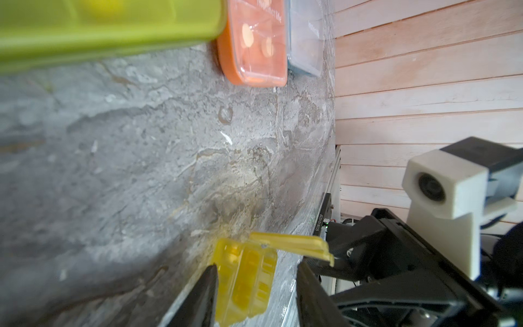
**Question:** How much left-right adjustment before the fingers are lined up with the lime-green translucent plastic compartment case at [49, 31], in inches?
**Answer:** 1.6 inches left

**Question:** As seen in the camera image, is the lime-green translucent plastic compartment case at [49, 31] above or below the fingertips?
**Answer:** above

